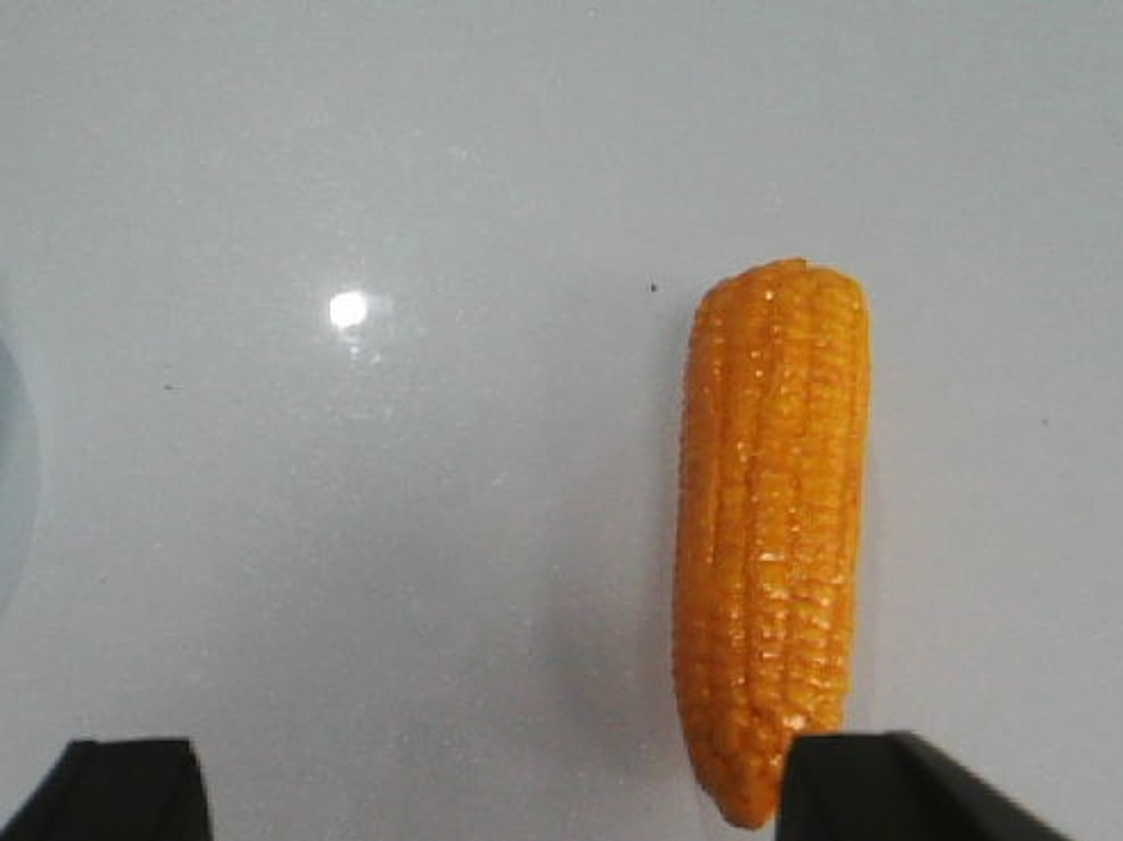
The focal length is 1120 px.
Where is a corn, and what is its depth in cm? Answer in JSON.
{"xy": [775, 420], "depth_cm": 25.8}
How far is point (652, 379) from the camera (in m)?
0.31
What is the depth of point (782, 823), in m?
0.11
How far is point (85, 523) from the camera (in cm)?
30.5
